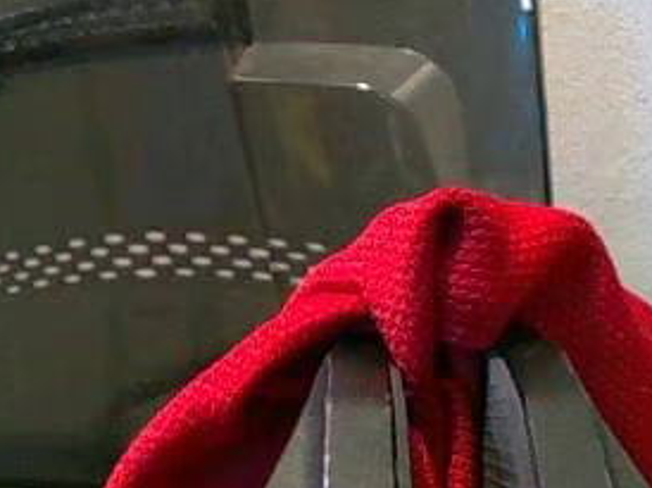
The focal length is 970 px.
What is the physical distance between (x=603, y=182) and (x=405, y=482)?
0.504 metres

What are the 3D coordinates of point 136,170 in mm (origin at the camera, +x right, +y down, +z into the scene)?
(-93, -37, 474)

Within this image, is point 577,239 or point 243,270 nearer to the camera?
point 577,239

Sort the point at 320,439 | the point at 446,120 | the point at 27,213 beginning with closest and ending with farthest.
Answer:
the point at 320,439
the point at 446,120
the point at 27,213

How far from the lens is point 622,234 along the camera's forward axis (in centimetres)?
55.5

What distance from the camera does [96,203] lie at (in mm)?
488

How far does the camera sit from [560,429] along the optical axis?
8.1 centimetres

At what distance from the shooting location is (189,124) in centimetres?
45.4

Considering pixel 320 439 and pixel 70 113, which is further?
pixel 70 113

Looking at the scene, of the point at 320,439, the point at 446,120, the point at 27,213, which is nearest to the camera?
the point at 320,439

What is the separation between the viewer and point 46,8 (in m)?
0.465

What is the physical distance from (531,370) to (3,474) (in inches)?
20.09

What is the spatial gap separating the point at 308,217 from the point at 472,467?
353 mm

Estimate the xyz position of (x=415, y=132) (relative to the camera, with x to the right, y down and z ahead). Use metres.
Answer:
(0.039, -0.049, 0.420)

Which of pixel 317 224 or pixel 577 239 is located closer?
pixel 577 239

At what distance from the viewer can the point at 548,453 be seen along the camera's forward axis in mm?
80

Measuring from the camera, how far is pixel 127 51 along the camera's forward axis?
17.92 inches

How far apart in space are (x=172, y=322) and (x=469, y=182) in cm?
16.9

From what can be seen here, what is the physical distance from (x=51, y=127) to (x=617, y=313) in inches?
16.60

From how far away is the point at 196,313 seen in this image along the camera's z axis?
484 mm

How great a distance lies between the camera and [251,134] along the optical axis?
0.443 metres

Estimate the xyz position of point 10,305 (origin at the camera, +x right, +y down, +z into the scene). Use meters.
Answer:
(-0.170, 0.033, 0.520)
